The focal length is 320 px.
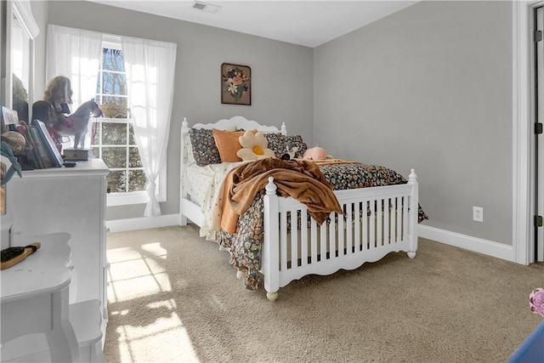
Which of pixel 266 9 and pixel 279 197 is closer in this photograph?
pixel 279 197

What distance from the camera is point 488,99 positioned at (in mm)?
2729

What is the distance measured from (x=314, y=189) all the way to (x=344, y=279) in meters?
0.72

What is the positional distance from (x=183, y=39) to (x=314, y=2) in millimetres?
1549

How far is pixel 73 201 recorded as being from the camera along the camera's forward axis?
128cm

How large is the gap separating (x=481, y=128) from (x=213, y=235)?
248 cm

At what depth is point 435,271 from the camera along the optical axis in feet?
7.73

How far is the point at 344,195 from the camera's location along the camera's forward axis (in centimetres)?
219

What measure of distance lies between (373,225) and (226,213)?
3.60 feet

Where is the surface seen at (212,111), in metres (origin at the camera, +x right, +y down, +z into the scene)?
(-0.74, -0.86, 3.94)

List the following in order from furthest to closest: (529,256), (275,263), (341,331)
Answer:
(529,256), (275,263), (341,331)

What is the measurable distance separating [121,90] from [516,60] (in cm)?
372

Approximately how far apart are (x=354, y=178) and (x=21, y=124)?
1937 millimetres

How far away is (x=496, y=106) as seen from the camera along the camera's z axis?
267 centimetres

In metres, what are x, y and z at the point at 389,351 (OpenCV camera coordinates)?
(0.53, 0.76, 1.42)

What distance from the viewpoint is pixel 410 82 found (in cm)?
335

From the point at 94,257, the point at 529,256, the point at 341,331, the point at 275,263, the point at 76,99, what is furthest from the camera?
the point at 76,99

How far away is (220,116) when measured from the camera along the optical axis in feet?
13.1

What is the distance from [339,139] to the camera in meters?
4.28

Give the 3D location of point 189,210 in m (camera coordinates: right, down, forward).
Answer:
(-0.91, 0.32, 3.49)

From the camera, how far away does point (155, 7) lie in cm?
338

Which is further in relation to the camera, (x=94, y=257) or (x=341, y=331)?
(x=341, y=331)

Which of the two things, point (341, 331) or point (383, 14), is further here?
point (383, 14)
